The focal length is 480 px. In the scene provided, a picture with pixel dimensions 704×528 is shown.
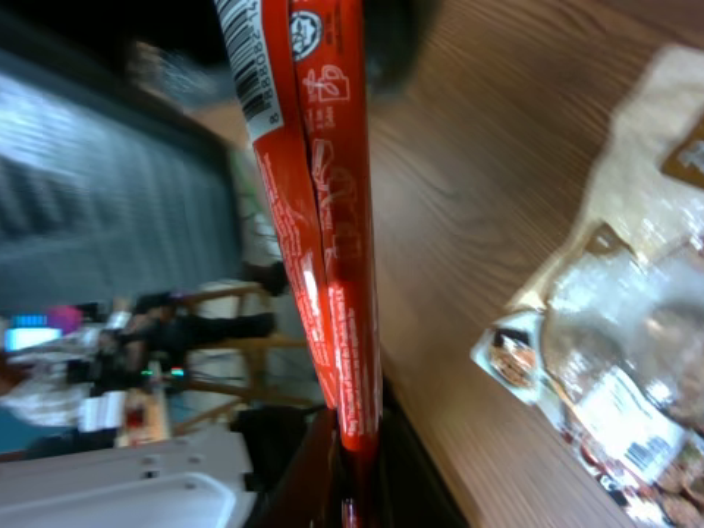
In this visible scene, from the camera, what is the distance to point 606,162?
0.28 m

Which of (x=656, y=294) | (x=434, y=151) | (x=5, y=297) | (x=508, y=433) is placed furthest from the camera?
(x=434, y=151)

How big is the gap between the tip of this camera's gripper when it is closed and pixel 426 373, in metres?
0.35

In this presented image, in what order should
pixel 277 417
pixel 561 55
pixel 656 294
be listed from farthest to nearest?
pixel 277 417, pixel 561 55, pixel 656 294

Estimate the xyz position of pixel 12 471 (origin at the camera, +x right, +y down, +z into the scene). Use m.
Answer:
(-0.201, 0.123, 0.286)

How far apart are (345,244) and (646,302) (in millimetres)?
238

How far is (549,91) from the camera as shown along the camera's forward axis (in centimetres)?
32.6

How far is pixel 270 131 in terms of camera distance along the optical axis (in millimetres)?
74

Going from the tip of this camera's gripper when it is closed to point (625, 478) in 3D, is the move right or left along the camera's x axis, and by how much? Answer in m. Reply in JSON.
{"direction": "right", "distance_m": 0.146}

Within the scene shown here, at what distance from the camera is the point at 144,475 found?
307 mm

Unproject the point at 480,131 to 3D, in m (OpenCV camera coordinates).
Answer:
(0.105, -0.108, 0.382)

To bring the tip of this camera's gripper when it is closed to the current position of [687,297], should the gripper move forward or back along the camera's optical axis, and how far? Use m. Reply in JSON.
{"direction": "forward", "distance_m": 0.137}

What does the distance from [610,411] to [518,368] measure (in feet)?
0.20

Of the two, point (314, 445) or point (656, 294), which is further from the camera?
point (656, 294)

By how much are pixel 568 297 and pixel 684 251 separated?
0.239ft

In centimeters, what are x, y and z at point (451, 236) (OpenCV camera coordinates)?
(8.6, -2.4, 41.0)

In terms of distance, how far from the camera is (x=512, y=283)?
35.2 centimetres

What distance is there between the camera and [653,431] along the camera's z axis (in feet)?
0.78

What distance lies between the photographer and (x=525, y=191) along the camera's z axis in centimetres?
34.3

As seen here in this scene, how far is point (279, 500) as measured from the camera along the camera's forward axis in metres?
0.06

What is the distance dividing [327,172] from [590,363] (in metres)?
0.25

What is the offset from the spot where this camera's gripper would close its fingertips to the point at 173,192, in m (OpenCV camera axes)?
(-0.022, -0.042, -0.043)

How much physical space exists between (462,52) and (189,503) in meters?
0.40

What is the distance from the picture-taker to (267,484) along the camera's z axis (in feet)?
1.10

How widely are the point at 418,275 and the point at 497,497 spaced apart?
7.74 inches

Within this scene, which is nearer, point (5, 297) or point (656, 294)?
point (5, 297)

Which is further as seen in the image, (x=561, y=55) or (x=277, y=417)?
(x=277, y=417)
